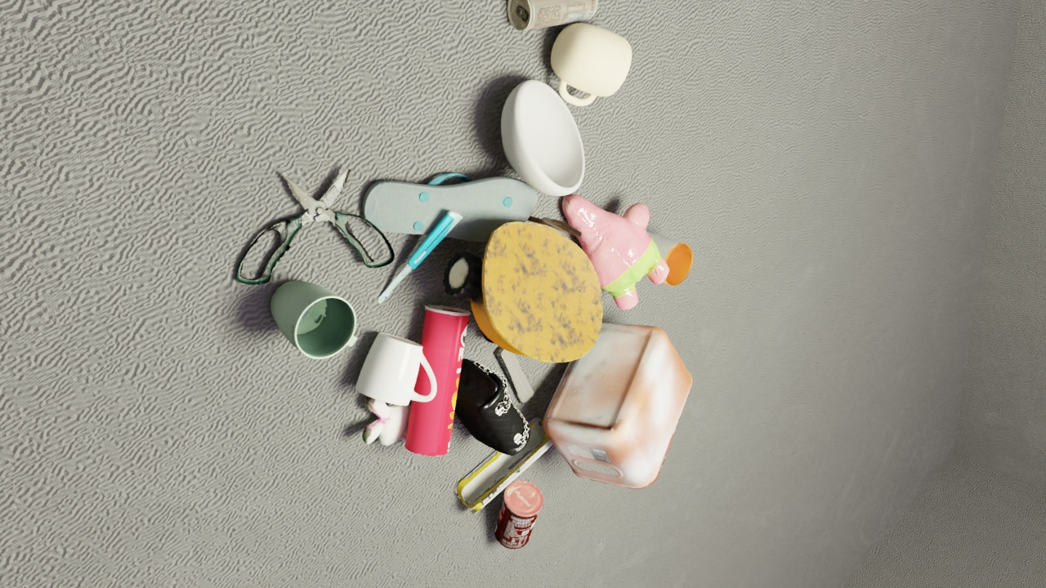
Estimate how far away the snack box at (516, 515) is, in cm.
136.4
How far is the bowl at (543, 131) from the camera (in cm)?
112.3
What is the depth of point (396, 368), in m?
1.052
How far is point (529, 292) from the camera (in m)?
1.075
